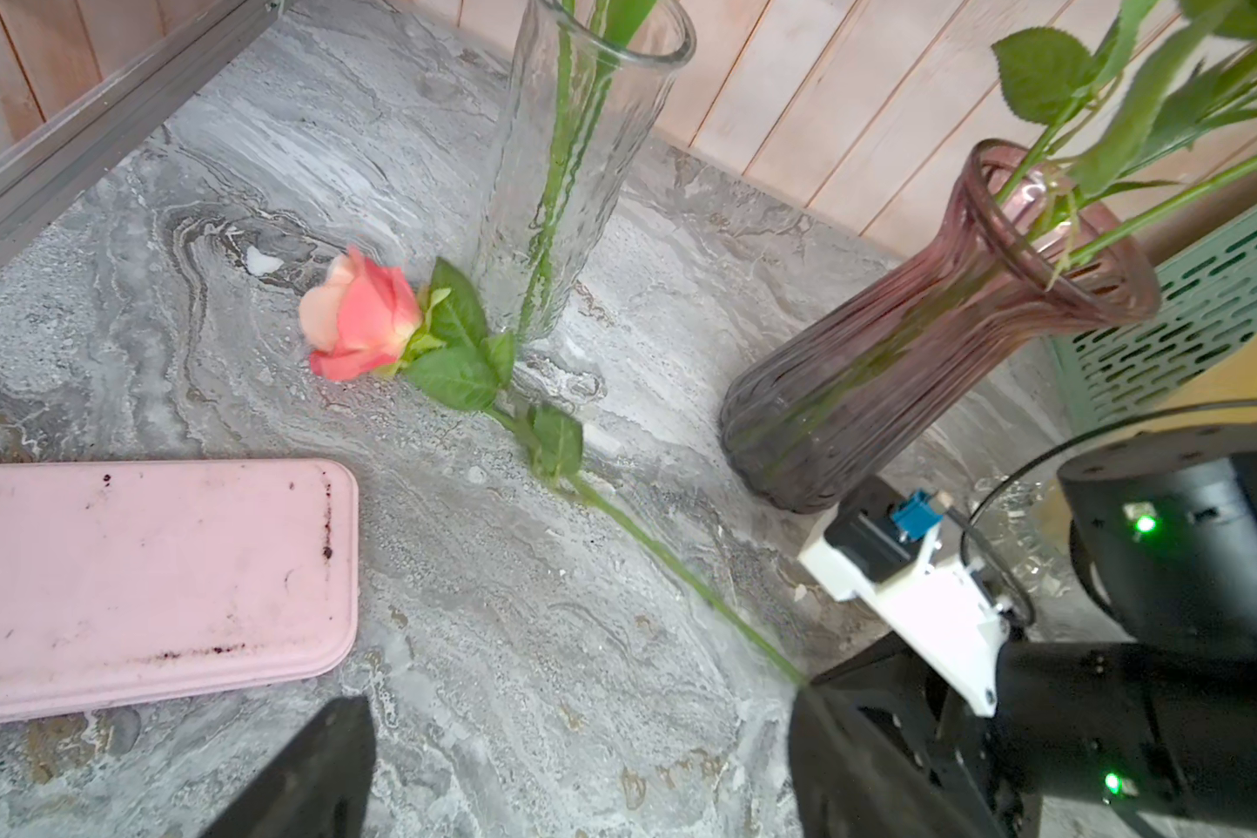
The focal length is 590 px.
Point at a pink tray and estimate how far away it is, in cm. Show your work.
Location: (32, 595)
Edges: (55, 464), (62, 714)
Apparent size = sqrt((62 - 55)**2 + (714 - 464)**2) = 250 px
Real size ~ 9.2 cm
Distance = focal length * real size / apparent size = 590 * 9.2 / 250 = 21.7 cm
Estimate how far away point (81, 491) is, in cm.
24.3
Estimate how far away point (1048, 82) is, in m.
0.260
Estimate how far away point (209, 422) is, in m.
0.301
